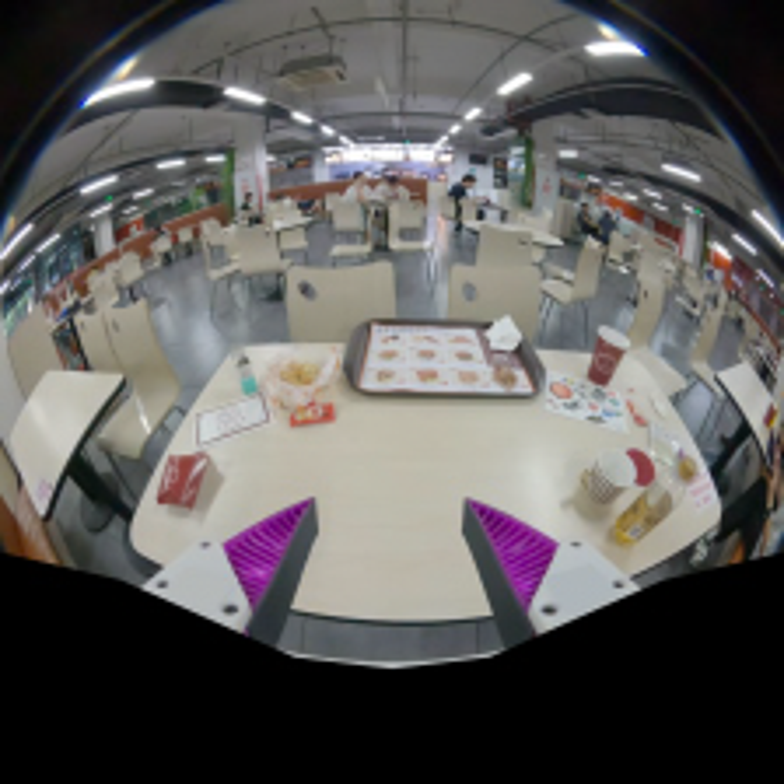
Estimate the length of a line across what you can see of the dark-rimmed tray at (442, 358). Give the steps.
Real size ≈ 43.0 cm
Edges: (348, 355), (537, 361)
Size in pixels = sqrt((537 - 348)^2 + (361 - 355)^2) = 189 px
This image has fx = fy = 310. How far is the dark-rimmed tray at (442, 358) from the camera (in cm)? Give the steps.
Depth = focal length * real size / size in pixels = 310 * 43.0 / 189 = 70.5 cm
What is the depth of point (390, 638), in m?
0.784
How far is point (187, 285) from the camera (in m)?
3.476
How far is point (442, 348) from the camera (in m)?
0.709
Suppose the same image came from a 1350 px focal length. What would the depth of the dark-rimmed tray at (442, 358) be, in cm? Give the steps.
Depth = focal length * real size / size in pixels = 1350 * 43.0 / 189 = 307.1 cm
